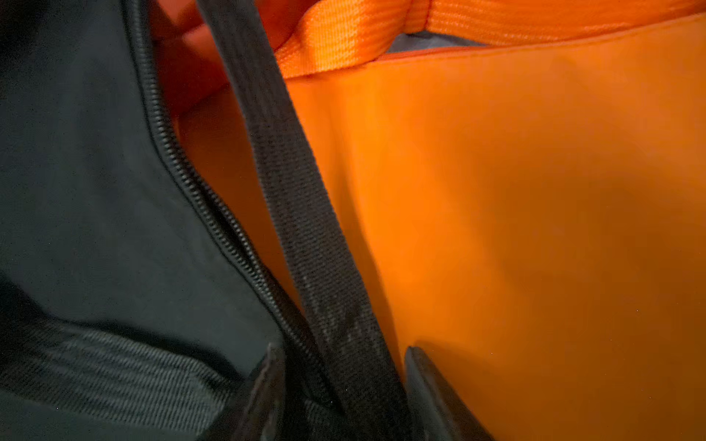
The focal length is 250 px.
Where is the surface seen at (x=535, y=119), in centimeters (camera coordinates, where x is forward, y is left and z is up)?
(10.1, -7.8, 3.8)

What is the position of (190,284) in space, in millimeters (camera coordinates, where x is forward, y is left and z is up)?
(94, 59, -23)

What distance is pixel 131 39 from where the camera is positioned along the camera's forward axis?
3.19 inches

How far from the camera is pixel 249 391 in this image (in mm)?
69

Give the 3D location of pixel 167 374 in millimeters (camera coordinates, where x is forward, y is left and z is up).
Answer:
(91, 66, -53)

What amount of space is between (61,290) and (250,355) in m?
0.076

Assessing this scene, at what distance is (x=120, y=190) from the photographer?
91mm

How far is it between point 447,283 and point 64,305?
0.147m

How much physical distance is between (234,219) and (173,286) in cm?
3.6

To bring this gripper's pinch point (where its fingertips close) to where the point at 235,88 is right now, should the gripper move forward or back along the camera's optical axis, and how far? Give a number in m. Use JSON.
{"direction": "back", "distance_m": 0.019}

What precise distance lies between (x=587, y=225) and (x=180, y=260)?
15.4cm

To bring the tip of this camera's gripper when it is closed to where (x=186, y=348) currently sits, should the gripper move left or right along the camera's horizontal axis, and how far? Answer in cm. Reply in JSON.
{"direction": "left", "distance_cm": 6.2}

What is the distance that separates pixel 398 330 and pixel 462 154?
7.1 cm

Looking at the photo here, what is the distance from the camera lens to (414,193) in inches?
3.99

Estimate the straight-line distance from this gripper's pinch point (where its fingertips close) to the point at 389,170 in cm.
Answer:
7.3

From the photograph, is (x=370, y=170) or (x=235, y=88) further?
(x=370, y=170)

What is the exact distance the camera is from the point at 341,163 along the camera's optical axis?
0.108 metres

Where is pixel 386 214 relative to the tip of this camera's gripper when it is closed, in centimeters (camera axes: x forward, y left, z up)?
(0.7, -1.6, 5.3)

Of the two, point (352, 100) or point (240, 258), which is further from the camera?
point (352, 100)

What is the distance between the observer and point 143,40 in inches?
3.13

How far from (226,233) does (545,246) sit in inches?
4.63

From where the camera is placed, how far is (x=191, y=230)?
0.089m

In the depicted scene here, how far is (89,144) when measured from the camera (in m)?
0.090

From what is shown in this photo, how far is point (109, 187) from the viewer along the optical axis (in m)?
0.091
